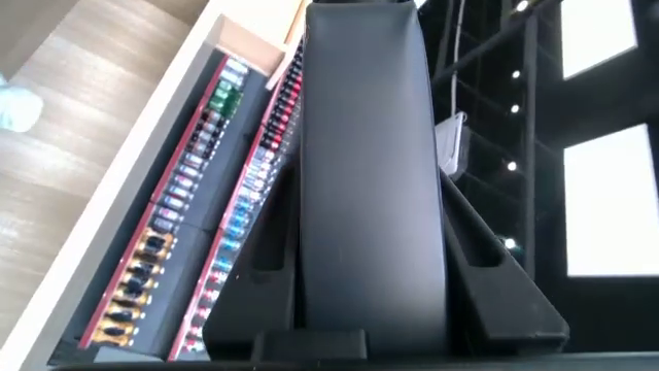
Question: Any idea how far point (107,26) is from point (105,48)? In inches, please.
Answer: approx 2.2 inches

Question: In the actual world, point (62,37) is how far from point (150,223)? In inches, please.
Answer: 16.0 inches

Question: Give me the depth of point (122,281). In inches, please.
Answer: That's 29.2 inches.

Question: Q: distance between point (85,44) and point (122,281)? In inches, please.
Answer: approx 19.7 inches

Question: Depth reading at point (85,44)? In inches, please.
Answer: Approximately 26.0 inches.

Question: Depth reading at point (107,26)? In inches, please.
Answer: Around 27.2 inches.

